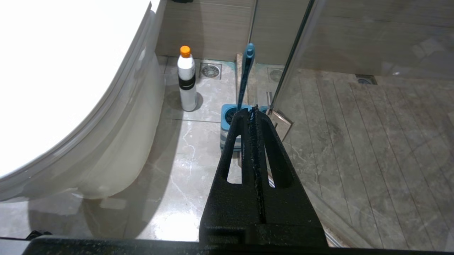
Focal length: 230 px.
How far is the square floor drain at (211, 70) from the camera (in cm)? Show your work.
Physical span: about 9.4 cm
Opposite edges: (200, 70), (221, 71)
Span in pixels = sqrt((221 - 200)^2 + (71 - 70)^2) = 21 px
Distance from the camera = focal length * physical span / span in pixels = 230 * 9.4 / 21 = 103.0 cm
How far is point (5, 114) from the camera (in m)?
0.343
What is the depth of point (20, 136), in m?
0.326
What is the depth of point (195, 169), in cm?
76.9
